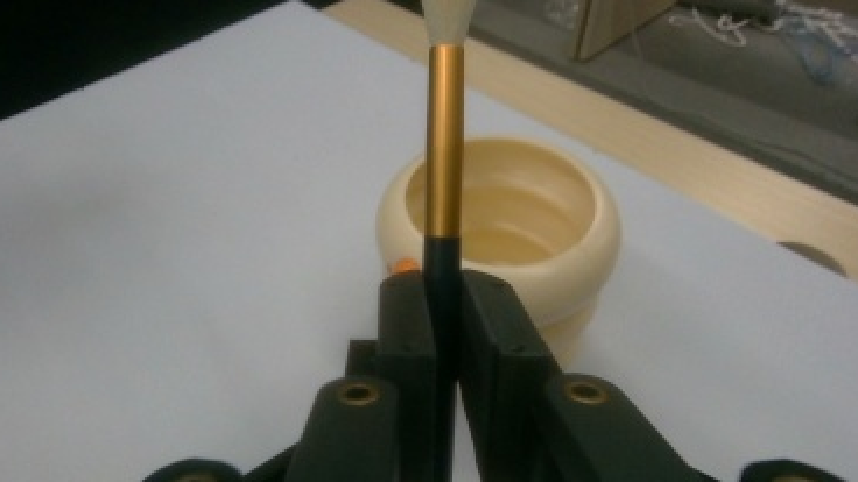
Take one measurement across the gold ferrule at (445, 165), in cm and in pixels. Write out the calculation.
Physical span ≈ 3.1 cm
Endpoints: (445, 45), (445, 236)
Span in the image = 236 - 45 = 191 px
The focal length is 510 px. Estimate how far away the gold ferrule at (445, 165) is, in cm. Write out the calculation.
Distance from the camera = focal length * physical span / span in the image = 510 * 3.1 / 191 = 8.3 cm
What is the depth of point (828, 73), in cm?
159.8
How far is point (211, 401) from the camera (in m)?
0.271
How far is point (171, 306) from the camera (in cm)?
31.3
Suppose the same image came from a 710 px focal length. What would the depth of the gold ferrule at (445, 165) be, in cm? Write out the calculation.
Distance from the camera = focal length * physical span / span in the image = 710 * 3.1 / 191 = 11.5 cm
